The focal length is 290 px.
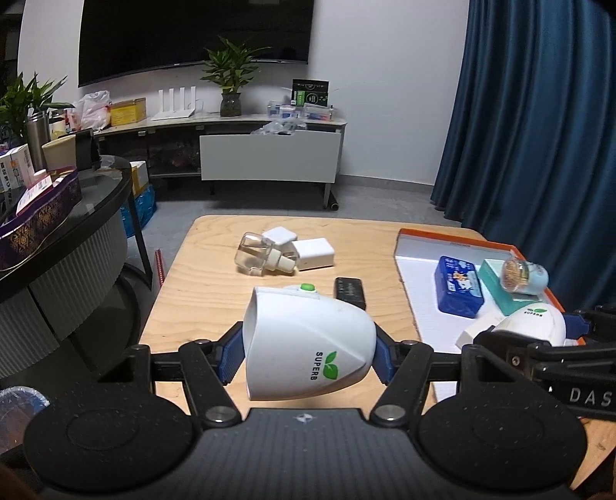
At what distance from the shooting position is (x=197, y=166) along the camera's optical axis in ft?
4.243

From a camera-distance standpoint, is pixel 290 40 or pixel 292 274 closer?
pixel 292 274

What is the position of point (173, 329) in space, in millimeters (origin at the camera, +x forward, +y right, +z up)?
(282, -143, -71)

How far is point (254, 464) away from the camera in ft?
0.144

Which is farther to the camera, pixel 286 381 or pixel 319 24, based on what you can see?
pixel 319 24

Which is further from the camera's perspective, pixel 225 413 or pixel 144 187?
pixel 144 187

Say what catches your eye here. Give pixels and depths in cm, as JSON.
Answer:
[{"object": "wooden table", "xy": [200, 285], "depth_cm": 34.6}]

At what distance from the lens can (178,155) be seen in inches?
49.35

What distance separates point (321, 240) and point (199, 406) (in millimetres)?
351

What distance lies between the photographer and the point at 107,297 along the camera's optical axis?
794mm

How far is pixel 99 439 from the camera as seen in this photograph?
0.041 metres

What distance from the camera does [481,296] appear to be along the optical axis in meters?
0.316

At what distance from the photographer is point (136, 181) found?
1.093 meters

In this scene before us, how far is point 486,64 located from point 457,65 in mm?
325

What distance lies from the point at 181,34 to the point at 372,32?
3.393ft

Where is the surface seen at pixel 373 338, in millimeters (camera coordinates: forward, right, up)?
(121, 29, -32)

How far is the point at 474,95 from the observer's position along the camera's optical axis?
1.162 metres

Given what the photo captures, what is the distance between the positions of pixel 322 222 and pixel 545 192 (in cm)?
107.1
